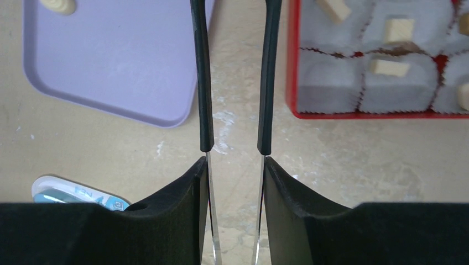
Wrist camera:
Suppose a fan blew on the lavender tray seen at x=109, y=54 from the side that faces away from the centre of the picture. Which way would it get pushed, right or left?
right
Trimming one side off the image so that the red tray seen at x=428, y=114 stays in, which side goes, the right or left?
left
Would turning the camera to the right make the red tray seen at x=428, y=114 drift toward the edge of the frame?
no
